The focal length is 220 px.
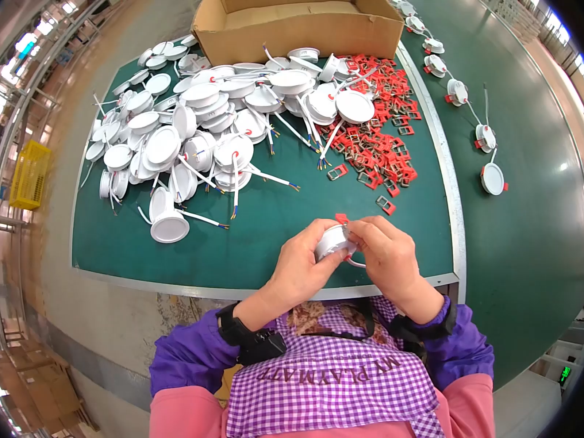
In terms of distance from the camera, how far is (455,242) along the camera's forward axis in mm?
351

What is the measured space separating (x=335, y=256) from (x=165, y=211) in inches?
11.53

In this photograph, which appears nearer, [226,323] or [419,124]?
[226,323]

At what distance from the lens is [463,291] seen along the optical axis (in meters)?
0.34

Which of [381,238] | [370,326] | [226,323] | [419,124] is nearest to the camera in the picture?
[381,238]

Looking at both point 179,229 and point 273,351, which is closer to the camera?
point 273,351

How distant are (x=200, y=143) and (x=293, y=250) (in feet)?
0.80

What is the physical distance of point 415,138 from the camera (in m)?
0.39

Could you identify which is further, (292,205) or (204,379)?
(292,205)

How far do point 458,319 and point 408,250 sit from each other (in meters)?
0.15

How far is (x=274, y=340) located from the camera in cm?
26.4

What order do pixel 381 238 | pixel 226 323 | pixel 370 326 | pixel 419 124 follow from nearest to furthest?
pixel 381 238, pixel 226 323, pixel 370 326, pixel 419 124

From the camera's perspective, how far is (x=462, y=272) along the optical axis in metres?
0.35

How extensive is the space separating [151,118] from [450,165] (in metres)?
0.64

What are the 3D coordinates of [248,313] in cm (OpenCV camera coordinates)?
(-5.2, 11.5, 25.2)

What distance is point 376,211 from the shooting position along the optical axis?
37.2 centimetres

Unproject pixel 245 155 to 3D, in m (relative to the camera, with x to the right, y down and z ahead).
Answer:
(-0.077, -0.106, 0.359)

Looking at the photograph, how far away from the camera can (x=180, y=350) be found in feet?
0.77

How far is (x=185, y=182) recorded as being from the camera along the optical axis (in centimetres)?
36.4

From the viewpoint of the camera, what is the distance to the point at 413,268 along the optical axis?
0.23m

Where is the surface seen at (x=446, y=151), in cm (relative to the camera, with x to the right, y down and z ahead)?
(33.7, -14.1, 38.4)

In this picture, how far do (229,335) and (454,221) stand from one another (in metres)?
0.44

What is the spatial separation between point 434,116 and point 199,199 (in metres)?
0.54
